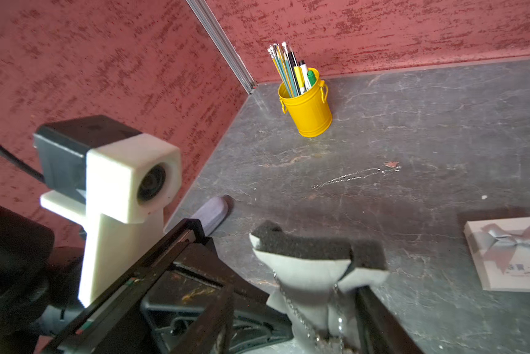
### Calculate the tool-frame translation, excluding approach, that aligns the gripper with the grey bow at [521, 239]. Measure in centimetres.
Right by 26.1 centimetres, then down by 7.3 centimetres.

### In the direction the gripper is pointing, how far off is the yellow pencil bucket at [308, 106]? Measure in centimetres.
40.3 centimetres.

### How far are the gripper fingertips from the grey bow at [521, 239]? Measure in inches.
11.7 inches.

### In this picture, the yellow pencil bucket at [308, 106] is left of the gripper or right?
Right.

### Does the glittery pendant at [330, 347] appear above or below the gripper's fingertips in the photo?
Below.

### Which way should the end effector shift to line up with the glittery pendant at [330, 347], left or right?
Right.

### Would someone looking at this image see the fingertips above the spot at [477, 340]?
Yes.

